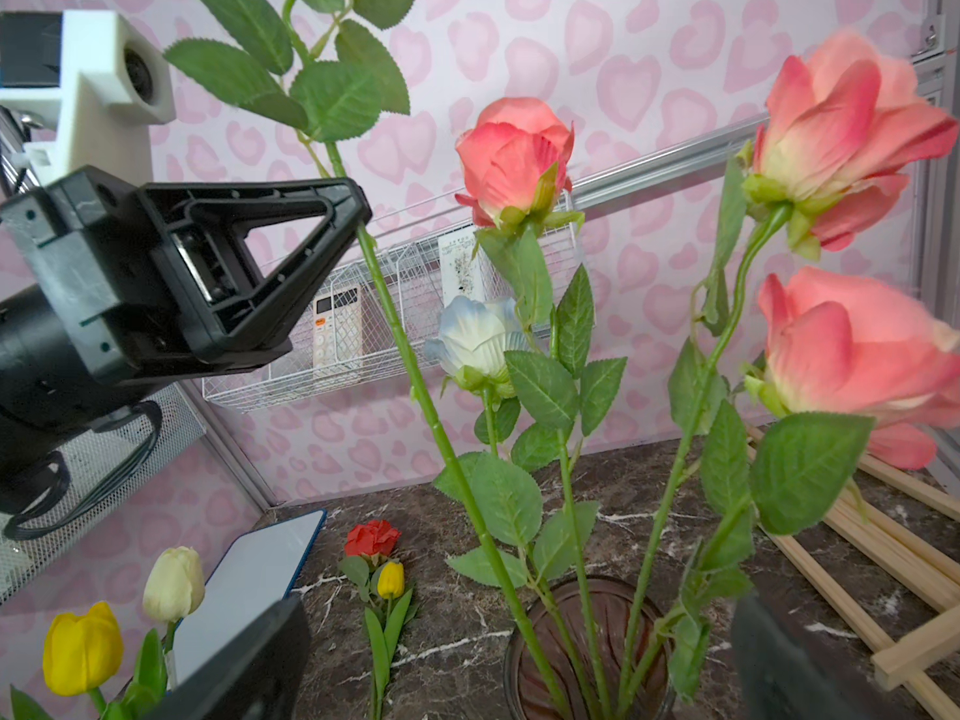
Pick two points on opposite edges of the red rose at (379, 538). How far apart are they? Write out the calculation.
Physical size ≈ 7.7 cm
Endpoints: (347, 538), (398, 538)
Size in the image = 398 - 347 = 51 px
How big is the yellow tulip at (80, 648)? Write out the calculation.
Physical size ≈ 4.3 cm
Endpoints: (69, 613), (93, 688)
Size in the image = √((93 - 69)² + (688 - 613)²) = 79 px
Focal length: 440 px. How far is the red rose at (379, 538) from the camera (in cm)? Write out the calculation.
Distance = focal length × physical size / size in the image = 440 × 7.7 / 51 = 66.4 cm
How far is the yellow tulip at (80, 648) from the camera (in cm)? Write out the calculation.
Distance = focal length × physical size / size in the image = 440 × 4.3 / 79 = 23.9 cm
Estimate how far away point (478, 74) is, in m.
0.546
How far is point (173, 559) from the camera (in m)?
0.312
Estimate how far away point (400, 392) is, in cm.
79.0
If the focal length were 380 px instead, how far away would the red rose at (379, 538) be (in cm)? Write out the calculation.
Distance = focal length × physical size / size in the image = 380 × 7.7 / 51 = 57.4 cm
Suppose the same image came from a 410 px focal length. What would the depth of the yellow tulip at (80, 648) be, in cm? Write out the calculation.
Distance = focal length × physical size / size in the image = 410 × 4.3 / 79 = 22.3 cm
